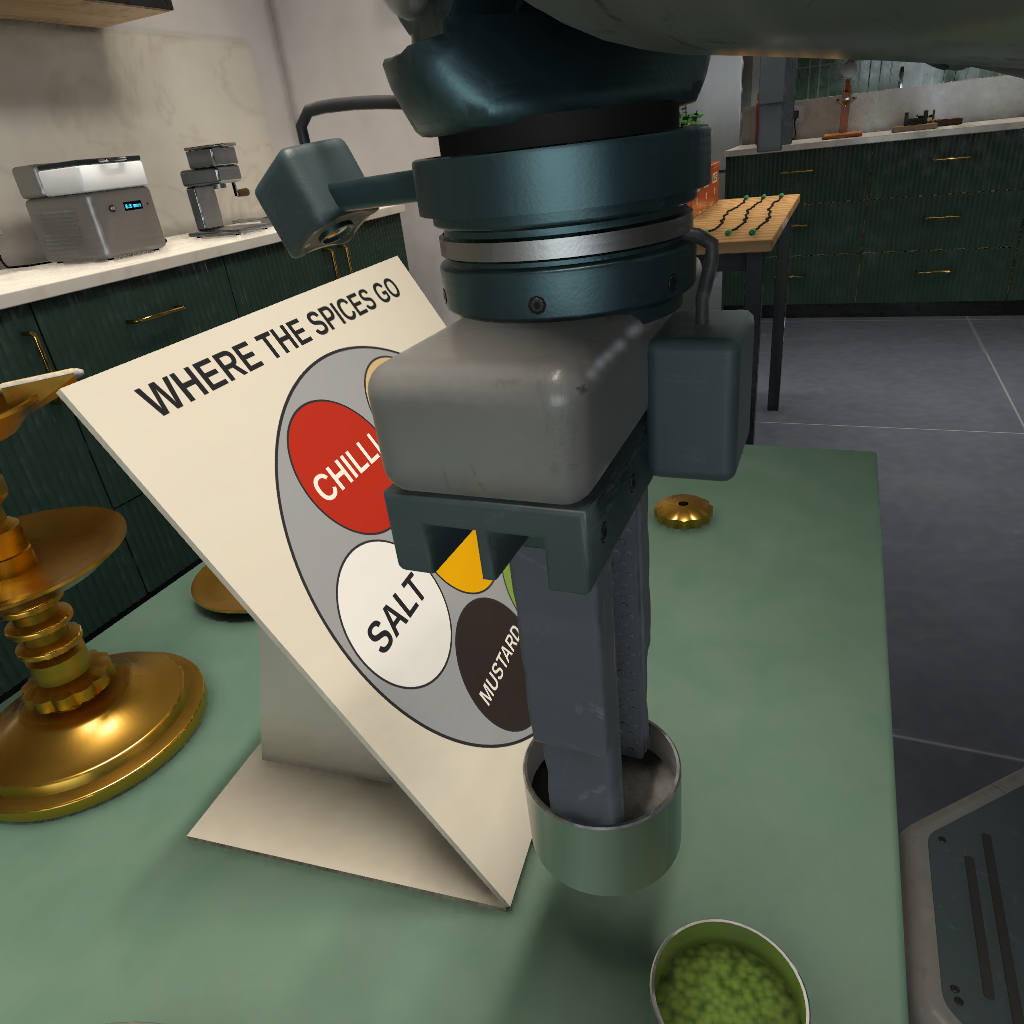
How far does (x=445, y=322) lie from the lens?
3.21 meters

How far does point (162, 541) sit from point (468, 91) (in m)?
2.06

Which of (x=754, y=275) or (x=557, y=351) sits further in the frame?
(x=754, y=275)

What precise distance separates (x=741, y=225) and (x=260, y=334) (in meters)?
1.88

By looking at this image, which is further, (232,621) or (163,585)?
(163,585)

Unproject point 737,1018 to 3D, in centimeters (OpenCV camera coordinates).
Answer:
(8.6, 19.3, 27.1)

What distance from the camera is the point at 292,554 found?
1.064 feet

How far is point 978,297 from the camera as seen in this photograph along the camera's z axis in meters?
3.67

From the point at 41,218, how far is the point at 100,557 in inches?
79.62

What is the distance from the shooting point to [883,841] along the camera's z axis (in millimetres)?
357

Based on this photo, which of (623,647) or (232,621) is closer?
(623,647)

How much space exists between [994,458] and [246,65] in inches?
121.10

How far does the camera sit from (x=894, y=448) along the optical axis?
2450 mm

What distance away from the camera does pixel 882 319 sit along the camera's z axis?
3897 mm

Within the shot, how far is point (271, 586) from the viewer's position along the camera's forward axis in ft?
1.01

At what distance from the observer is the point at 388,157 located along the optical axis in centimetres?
295.9

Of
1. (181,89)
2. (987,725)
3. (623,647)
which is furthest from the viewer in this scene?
(181,89)

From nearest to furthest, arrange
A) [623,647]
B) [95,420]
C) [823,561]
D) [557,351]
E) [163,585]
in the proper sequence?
[557,351]
[623,647]
[95,420]
[823,561]
[163,585]

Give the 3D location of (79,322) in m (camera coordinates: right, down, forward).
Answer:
(-1.022, -0.448, 1.679)

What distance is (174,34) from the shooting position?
2.48 m

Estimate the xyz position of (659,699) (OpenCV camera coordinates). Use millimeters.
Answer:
(96, 122, 462)

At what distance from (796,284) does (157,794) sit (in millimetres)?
4227

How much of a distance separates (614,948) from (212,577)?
1.573ft
